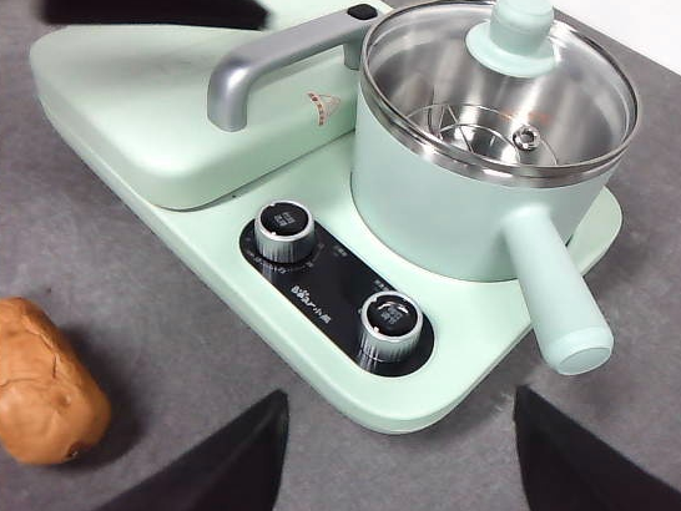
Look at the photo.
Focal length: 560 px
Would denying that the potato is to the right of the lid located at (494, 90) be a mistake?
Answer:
no
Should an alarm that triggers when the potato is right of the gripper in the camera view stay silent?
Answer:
yes
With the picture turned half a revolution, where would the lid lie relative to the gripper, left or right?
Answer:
left
